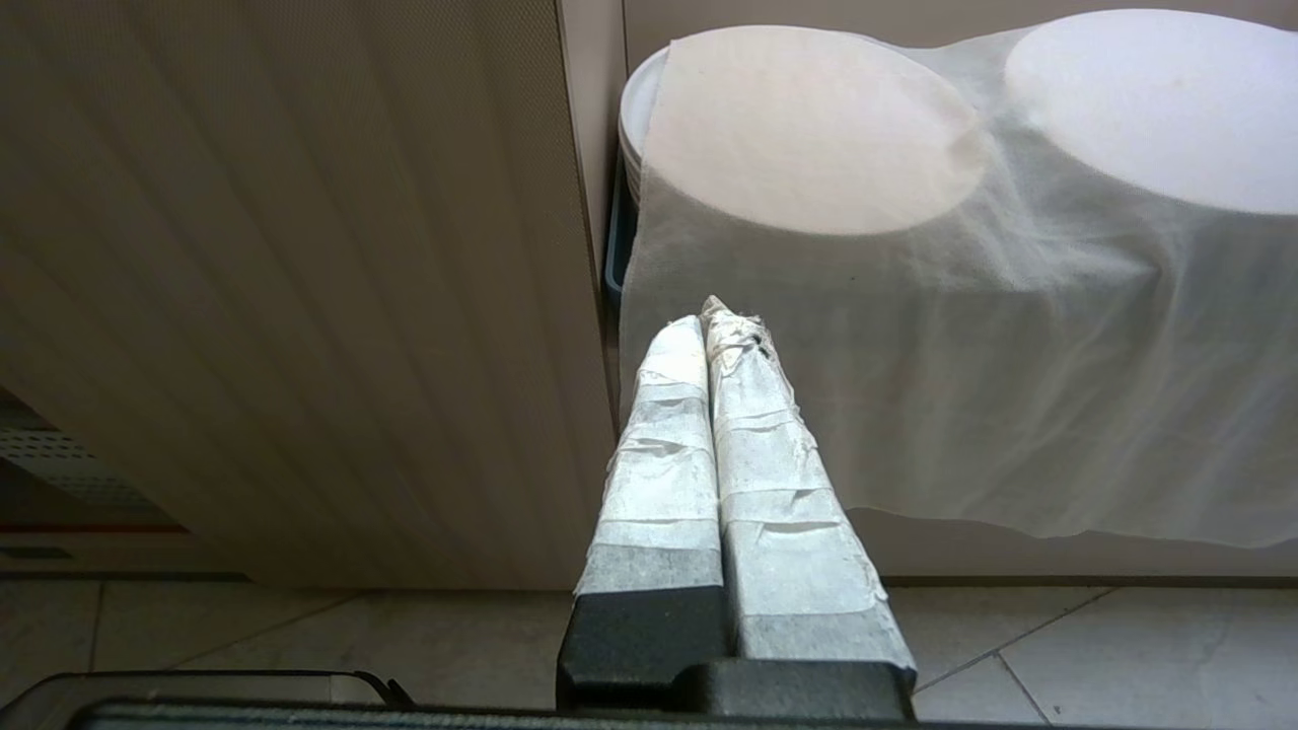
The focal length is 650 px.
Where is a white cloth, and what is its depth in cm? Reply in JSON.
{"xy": [912, 334], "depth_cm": 39.6}
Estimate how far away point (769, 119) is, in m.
0.43
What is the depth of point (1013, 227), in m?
0.39
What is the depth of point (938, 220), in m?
0.38
